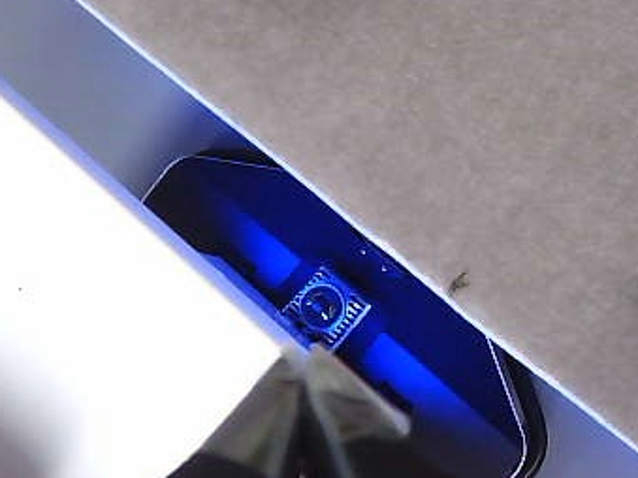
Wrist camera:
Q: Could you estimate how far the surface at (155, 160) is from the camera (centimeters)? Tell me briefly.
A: Relative to the camera, the surface at (155, 160) sits at a depth of 116.9 centimeters.
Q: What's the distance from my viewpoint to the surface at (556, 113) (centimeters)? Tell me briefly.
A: From where the picture was taken, the surface at (556, 113) is about 29.1 centimeters away.
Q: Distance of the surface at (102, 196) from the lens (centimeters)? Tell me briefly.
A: The range from the camera to the surface at (102, 196) is 34.0 centimeters.
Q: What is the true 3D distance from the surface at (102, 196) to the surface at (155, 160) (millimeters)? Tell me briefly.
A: The surface at (102, 196) and the surface at (155, 160) are 846 millimeters apart.
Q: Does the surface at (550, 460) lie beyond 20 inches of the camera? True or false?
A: true
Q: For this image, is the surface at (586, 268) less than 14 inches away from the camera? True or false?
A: true
